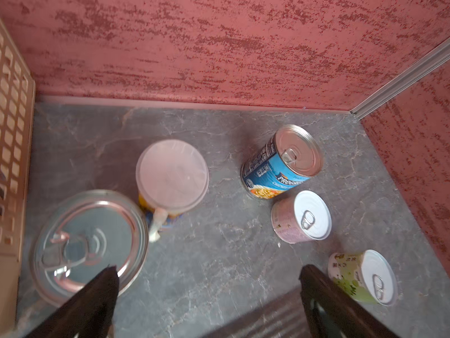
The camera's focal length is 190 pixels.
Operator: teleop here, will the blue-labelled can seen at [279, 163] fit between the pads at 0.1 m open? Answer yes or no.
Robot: yes
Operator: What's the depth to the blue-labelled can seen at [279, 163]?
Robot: 0.28 m
